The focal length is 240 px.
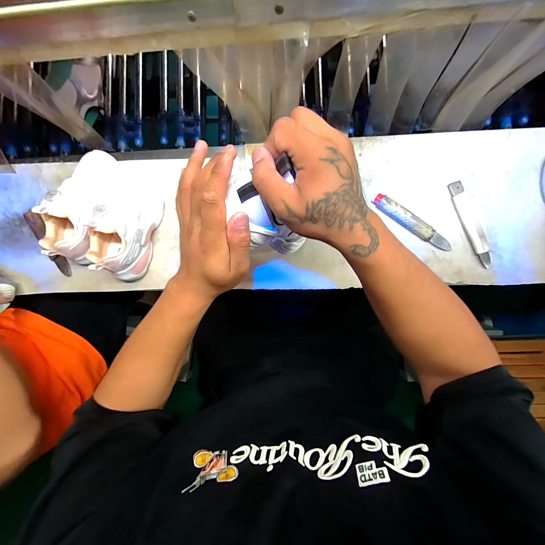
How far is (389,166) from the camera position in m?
0.474

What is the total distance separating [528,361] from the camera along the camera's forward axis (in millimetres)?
652

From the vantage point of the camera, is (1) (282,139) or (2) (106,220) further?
(2) (106,220)

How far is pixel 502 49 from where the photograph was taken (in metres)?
0.317

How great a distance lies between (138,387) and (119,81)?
0.697 m

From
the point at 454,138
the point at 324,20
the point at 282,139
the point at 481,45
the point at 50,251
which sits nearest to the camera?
the point at 282,139

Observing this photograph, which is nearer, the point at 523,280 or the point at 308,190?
the point at 308,190

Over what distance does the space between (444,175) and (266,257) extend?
374 mm

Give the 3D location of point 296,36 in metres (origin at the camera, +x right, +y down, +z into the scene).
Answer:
(0.029, -0.291, 0.293)

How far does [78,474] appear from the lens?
0.235m

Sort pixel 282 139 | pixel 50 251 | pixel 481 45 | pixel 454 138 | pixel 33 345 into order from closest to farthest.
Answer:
pixel 282 139 → pixel 481 45 → pixel 50 251 → pixel 454 138 → pixel 33 345

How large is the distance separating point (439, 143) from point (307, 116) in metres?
0.410

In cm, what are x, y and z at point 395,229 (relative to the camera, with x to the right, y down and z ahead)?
(23.5, -8.3, 45.4)

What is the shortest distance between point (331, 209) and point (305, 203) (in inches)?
0.92

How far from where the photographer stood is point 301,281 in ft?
1.518

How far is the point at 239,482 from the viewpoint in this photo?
0.731 feet

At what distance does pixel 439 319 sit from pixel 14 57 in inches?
24.66

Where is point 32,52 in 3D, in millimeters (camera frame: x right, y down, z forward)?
(-319, -292, 314)

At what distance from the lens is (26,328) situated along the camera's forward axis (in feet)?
1.786

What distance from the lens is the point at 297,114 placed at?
0.210m

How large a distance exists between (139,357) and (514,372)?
0.954 meters

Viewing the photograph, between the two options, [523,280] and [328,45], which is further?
[523,280]

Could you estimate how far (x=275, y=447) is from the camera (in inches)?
10.53
